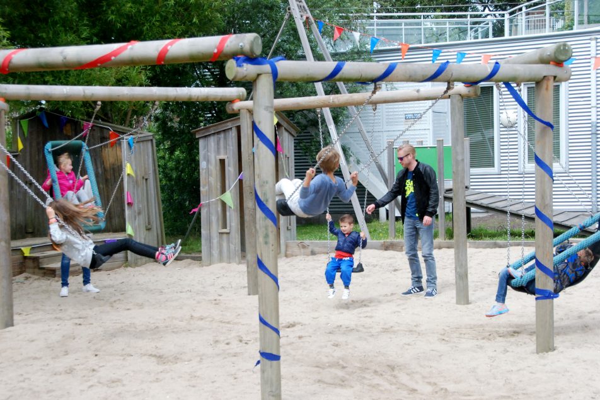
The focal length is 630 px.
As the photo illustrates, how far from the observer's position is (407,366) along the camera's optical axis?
4.61 meters

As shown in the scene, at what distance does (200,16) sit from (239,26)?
2376mm

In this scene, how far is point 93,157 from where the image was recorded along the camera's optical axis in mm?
11195

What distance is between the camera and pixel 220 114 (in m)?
13.6

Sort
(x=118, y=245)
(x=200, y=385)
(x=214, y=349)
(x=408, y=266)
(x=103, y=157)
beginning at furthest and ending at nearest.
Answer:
(x=103, y=157), (x=408, y=266), (x=118, y=245), (x=214, y=349), (x=200, y=385)

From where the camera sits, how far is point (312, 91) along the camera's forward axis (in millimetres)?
13742

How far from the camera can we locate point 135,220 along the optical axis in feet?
32.6

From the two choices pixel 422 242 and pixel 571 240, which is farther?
pixel 571 240

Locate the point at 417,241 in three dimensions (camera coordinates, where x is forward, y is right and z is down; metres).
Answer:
(6.99, 1.31, 0.47)

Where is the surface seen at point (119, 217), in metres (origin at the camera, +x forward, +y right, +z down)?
(11.26, -3.25, 0.31)

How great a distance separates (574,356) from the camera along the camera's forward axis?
4.61 meters

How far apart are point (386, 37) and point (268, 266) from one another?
12.2 m

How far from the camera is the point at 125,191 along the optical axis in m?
9.56

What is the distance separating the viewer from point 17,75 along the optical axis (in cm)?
935

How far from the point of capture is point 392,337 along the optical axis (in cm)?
540

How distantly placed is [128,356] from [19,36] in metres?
6.79

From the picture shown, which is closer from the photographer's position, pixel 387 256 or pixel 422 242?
pixel 422 242

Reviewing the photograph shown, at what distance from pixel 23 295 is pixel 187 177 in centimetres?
655

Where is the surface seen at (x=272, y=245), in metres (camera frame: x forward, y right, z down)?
(3.89, -0.17, 0.29)

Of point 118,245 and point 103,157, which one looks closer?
point 118,245

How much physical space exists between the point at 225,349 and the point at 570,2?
38.4ft

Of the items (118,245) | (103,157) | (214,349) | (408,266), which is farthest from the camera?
(103,157)

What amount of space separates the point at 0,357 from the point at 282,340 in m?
2.31
